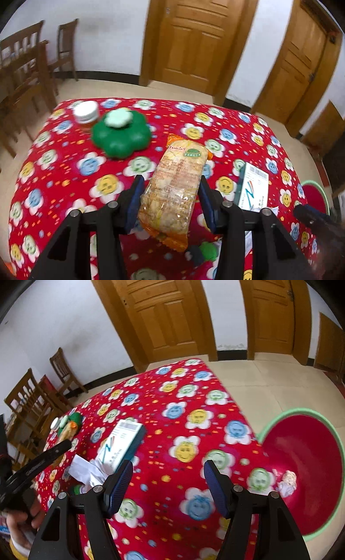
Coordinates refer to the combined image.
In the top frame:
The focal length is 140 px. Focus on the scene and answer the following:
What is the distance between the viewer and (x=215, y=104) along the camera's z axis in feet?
4.823

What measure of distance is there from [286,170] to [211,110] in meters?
0.225

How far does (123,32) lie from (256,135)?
1.510 m

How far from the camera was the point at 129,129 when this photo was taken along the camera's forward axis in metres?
0.188

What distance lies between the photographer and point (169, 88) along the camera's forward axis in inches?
60.30

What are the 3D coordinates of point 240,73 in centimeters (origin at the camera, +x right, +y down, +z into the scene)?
(68.3, -67.9, 114.5)

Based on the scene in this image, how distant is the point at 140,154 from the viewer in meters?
0.190

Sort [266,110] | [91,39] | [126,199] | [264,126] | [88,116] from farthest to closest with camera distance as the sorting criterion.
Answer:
[266,110]
[91,39]
[264,126]
[88,116]
[126,199]

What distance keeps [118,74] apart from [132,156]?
158.0cm

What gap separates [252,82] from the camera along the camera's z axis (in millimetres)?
1166

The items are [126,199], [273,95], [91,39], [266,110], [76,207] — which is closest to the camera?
[126,199]

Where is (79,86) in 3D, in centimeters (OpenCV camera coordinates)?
(-116.9, -68.4, 133.6)

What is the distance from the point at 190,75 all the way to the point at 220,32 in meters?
0.648

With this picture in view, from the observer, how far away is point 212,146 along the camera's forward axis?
223mm

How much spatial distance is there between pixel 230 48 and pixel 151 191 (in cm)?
155.9

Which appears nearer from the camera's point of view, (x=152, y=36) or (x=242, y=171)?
(x=242, y=171)

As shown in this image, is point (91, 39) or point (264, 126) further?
point (91, 39)

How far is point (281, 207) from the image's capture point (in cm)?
15.6

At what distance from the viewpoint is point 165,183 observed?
10.2 cm

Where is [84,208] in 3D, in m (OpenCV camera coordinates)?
(-0.104, 0.080, 0.121)

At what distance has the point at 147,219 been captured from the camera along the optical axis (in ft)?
0.288

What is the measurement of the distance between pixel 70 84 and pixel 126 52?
0.933 metres

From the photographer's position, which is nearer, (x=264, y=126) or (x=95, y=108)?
(x=95, y=108)
